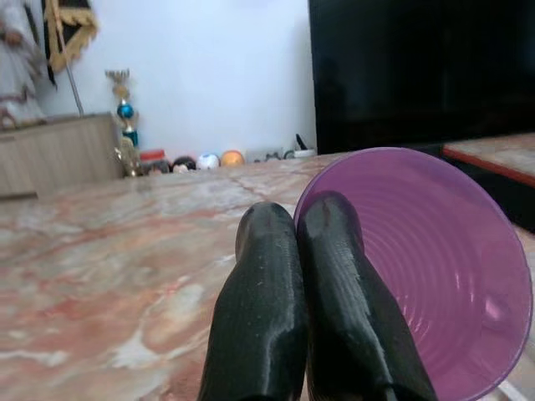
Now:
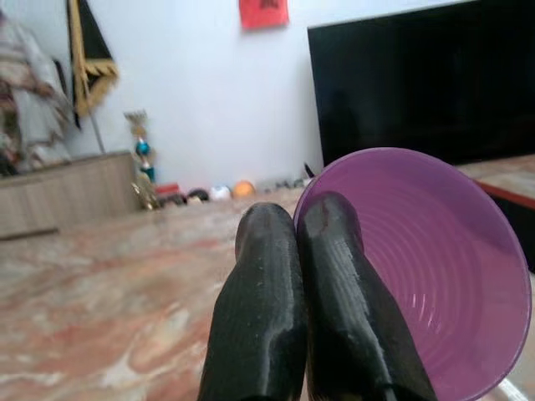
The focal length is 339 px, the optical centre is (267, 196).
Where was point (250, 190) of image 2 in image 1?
[239, 160]
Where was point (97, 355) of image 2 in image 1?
[104, 332]
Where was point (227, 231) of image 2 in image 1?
[227, 201]
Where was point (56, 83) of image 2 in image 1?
[27, 32]
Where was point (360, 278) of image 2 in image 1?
on the gripper
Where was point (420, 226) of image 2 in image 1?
moved
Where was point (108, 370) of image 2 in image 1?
[120, 349]
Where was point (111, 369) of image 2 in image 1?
[124, 348]
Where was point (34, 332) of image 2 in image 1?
[26, 306]
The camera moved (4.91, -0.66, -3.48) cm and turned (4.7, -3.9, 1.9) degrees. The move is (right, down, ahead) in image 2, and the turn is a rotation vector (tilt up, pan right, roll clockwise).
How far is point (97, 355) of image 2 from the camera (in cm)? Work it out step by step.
Match in image 1: (104, 332)
Lens distortion: small
Corrected for the turn = (104, 332) rotated by (-4.7, 3.9, -1.9) degrees = (131, 366)
Disparity in x = 131 - 97 = 34 px
Pixels from centre = 131 - 267 = -136 px
Depth = (focal length · move right - pixels from centre · move ahead) / disparity = (339 · 4.91 - (-136) · (-3.48)) / 34 = (1664.49 - 473.28) / 34 = 1191.21 / 34 = 35.0 cm
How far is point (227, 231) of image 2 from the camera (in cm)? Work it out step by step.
Match in image 1: (227, 201)
Lens distortion: small
Corrected for the turn = (227, 201) rotated by (-4.7, 3.9, -1.9) degrees = (251, 230)
Disparity in x = 251 - 227 = 24 px
Pixels from centre = 251 - 267 = -16 px
Depth = (focal length · move right - pixels from centre · move ahead) / disparity = (339 · 4.91 - (-16) · (-3.48)) / 24 = (1664.49 - 55.68) / 24 = 1608.81 / 24 = 67.0 cm
